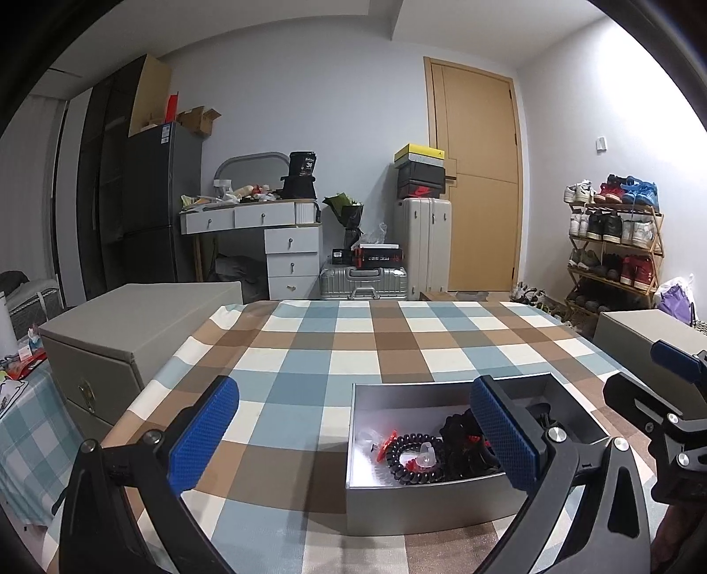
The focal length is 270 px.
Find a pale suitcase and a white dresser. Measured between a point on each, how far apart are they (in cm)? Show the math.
Pale suitcase: at (423, 222), depth ≈ 155.9 cm
White dresser: at (293, 232), depth ≈ 159.2 cm
Offset in the image plane ≈ 79.1 cm
Depth offset = 159.2 - 155.9 = 3.3 cm
Straight-line distance = sqrt(offset in the image plane^2 + depth offset^2) = sqrt(79.1^2 + 3.3^2) = 79.2 cm
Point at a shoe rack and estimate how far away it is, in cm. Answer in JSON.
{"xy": [573, 272], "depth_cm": 126.4}
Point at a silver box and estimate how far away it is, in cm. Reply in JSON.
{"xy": [381, 507], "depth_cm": 11.4}
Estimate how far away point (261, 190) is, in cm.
165.5
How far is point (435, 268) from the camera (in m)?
1.66
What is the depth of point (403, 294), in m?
1.49
